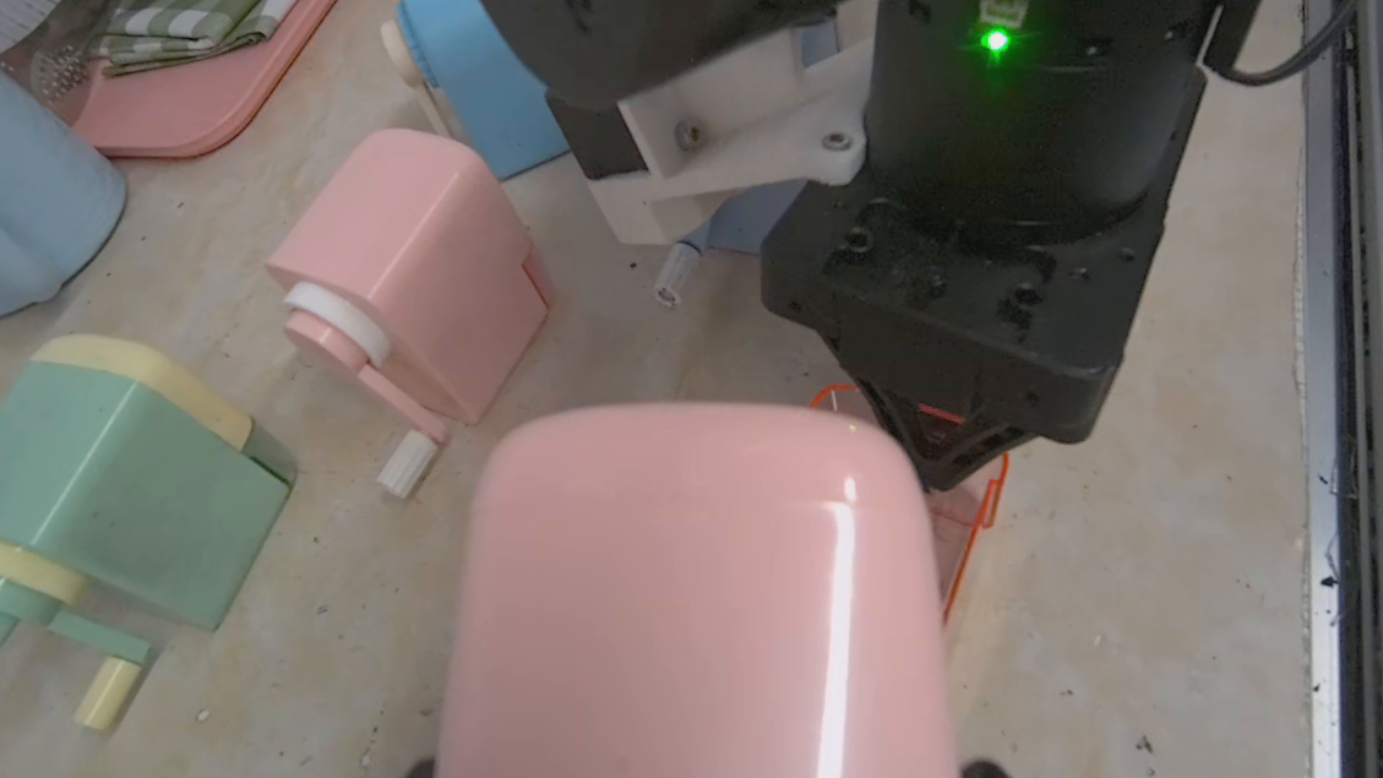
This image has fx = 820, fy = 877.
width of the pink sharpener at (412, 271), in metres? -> around 0.077 metres
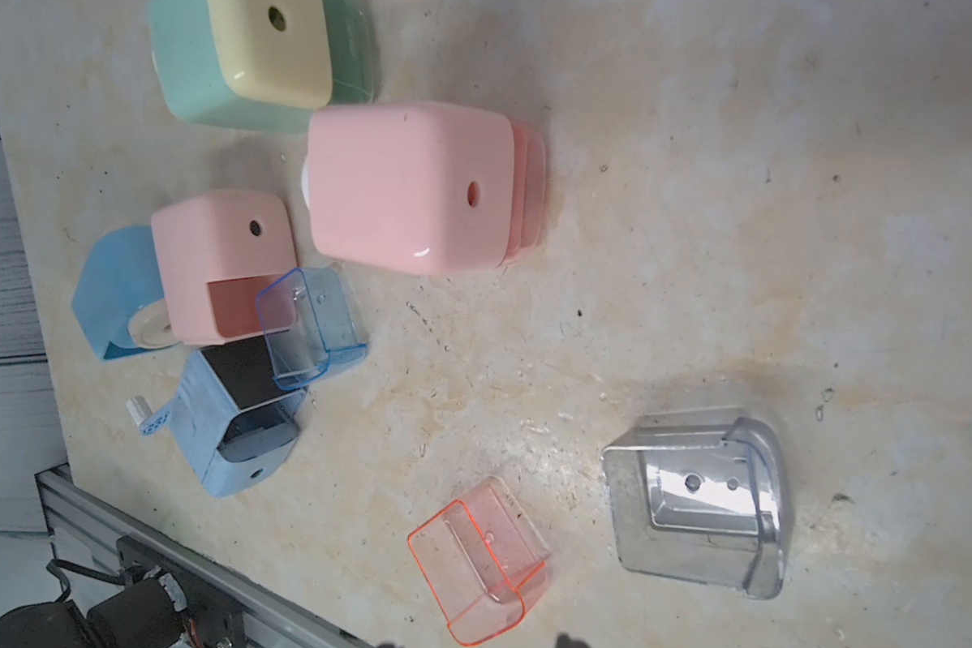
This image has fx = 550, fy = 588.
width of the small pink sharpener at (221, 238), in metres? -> around 0.077 metres
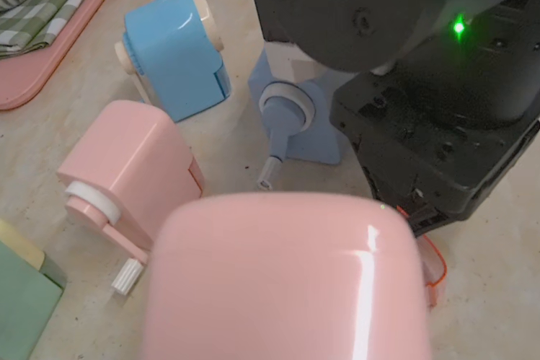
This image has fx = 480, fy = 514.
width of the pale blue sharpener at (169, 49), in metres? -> around 0.075 metres
